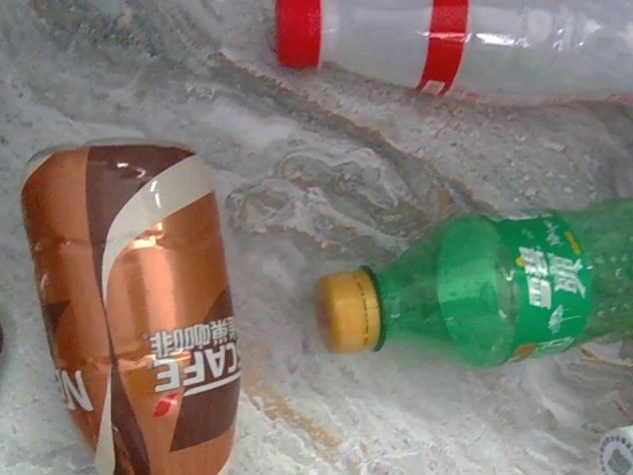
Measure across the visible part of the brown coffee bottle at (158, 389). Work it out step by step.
Real size ~ 5.2 cm
Opposite edges: (67, 405), (240, 376)
Size in the image = sqrt((240 - 67)**2 + (405 - 376)**2) = 175 px
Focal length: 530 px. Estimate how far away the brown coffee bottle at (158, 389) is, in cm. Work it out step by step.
Depth = focal length * real size / size in the image = 530 * 5.2 / 175 = 15.7 cm
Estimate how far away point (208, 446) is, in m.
0.165
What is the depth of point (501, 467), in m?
0.242
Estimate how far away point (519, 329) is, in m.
0.186
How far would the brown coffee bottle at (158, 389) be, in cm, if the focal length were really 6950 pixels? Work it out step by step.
Depth = focal length * real size / size in the image = 6950 * 5.2 / 175 = 206.5 cm
